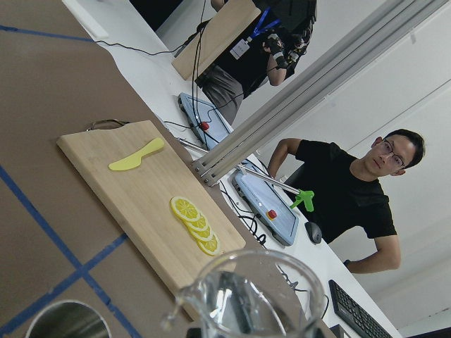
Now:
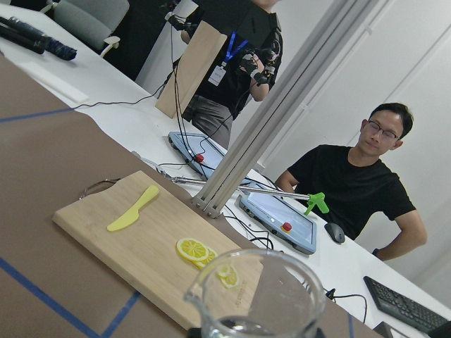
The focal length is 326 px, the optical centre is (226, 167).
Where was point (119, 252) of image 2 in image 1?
[116, 192]
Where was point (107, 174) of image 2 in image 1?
[116, 114]
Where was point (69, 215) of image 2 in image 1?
[74, 143]
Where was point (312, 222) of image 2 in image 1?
[295, 216]
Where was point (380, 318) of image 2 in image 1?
[335, 320]
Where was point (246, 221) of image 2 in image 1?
[235, 199]
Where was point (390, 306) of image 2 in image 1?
[347, 313]
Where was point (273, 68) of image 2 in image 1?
[296, 56]
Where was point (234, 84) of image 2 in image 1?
[254, 62]
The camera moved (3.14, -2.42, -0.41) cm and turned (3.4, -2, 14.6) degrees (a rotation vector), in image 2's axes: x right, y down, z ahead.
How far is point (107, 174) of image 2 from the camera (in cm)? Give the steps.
Same point in image 1: (116, 114)
Lens distortion: small
Corrected for the turn = (116, 114) rotated by (-3.4, 2, -14.6) degrees = (122, 161)
Disparity in x = 122 - 107 = 15 px
Pixels from centre = 122 - 226 = -104 px
Depth = (focal length · move right - pixels from centre · move ahead) / disparity = (326 · 3.14 - (-104) · (-0.41)) / 15 = (1023.64 - 42.64) / 15 = 981 / 15 = 65.4 cm
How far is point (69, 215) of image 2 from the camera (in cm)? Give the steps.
Same point in image 1: (74, 143)
Lens distortion: small
Corrected for the turn = (74, 143) rotated by (-3.4, 2, -14.6) degrees = (89, 199)
Disparity in x = 89 - 69 = 20 px
Pixels from centre = 89 - 226 = -137 px
Depth = (focal length · move right - pixels from centre · move ahead) / disparity = (326 · 3.14 - (-137) · (-0.41)) / 20 = (1023.64 - 56.17) / 20 = 967.47 / 20 = 48.4 cm
